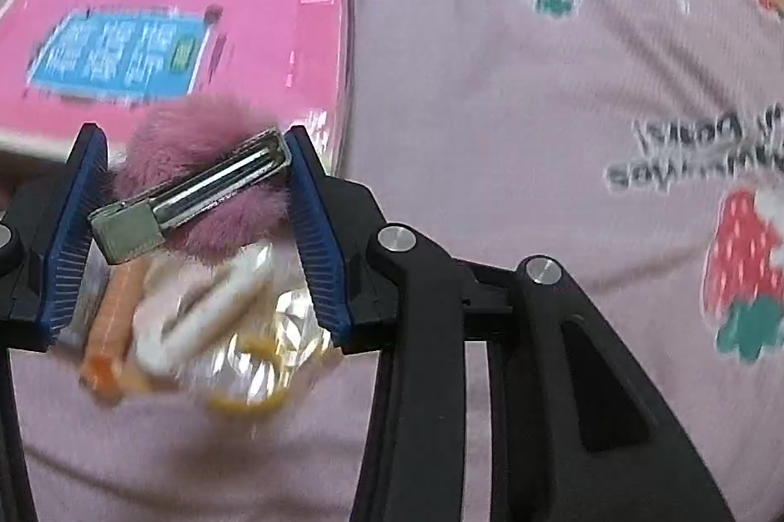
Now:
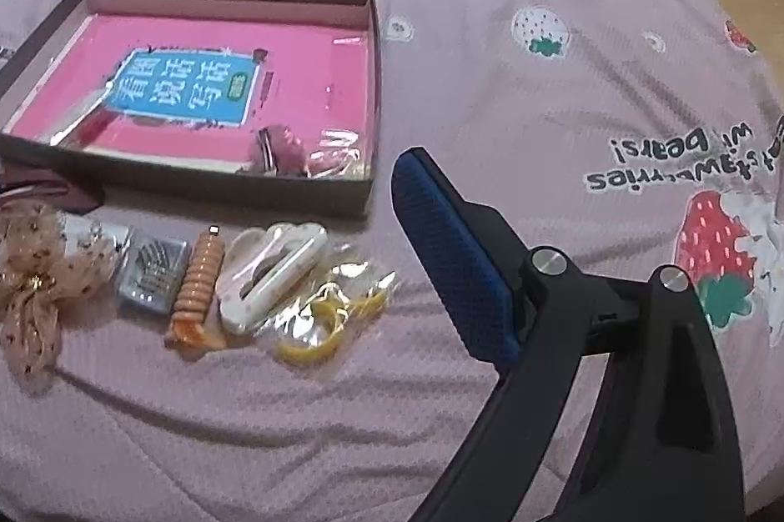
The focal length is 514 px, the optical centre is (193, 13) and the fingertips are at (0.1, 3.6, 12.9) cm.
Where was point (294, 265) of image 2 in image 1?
[231, 295]
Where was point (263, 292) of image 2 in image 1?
[191, 328]
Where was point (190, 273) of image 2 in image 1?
[107, 300]
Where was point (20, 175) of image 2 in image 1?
out of view
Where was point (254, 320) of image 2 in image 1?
[180, 362]
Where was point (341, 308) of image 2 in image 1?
[289, 351]
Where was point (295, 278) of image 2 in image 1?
[233, 312]
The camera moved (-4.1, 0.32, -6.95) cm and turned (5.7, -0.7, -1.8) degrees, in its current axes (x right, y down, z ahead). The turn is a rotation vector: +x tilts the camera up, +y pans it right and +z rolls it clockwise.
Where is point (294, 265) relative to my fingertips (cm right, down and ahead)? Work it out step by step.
Match in image 1: (231, 295)
Lens distortion: noticeable, but triangulation still works here
Without the rotation = (231, 295) rotated by (-5.7, 0.7, 1.8) degrees = (230, 367)
Parallax in y = 367 - 265 = 102 px
Pixels from centre = 367 - 13 = 354 px
Depth = (focal length * move down - pixels from centre * move ahead) / parallax = (514 * 0.32 - 354 * (-6.95)) / 102 = (164.48 - (-2460.3)) / 102 = 2624.78 / 102 = 25.7 cm
Right of the camera ~ 5.6 cm
Down from the camera ~ 14.0 cm
Offset = (right, down, depth) - fingertips = (5.6, 14.0, 25.7) - (0.1, 3.6, 12.9) = (5.5, 10.4, 12.8) cm
Between the fingers? no
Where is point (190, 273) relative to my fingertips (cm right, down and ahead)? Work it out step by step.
Match in image 1: (107, 300)
Lens distortion: too large to triangulate
Depth by eye ~ 26.9 cm
Right of the camera ~ -0.1 cm
Down from the camera ~ 15.0 cm
Offset = (right, down, depth) - fingertips = (-0.1, 15.0, 26.9) - (0.1, 3.6, 12.9) = (-0.2, 11.4, 14.0) cm
Between the fingers? no
